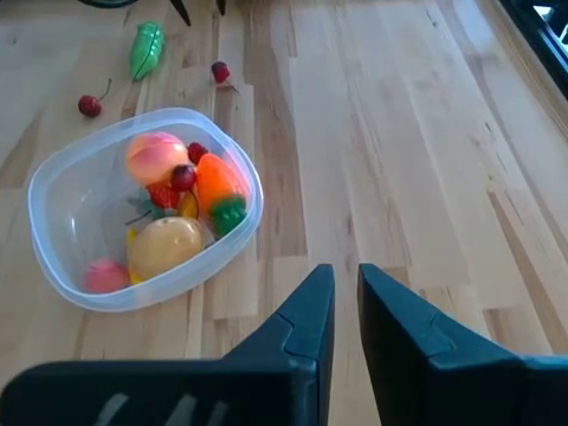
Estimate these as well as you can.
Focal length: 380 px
more remote of the spot at pixel (96,58) and the spot at pixel (544,302) ... The spot at pixel (96,58)
further back: the spot at pixel (375,228) or the spot at pixel (387,298) ... The spot at pixel (375,228)
sensor-to-spot at pixel (482,328) distance ... 28.6 cm
camera-nearest of the spot at pixel (320,115) and the spot at pixel (147,282) ... The spot at pixel (147,282)
estimated 3D distance, the spot at pixel (387,298) to the spot at pixel (544,302) ... 29.2 cm
3D dist the spot at pixel (482,328) to the spot at pixel (375,228) ... 11.7 cm
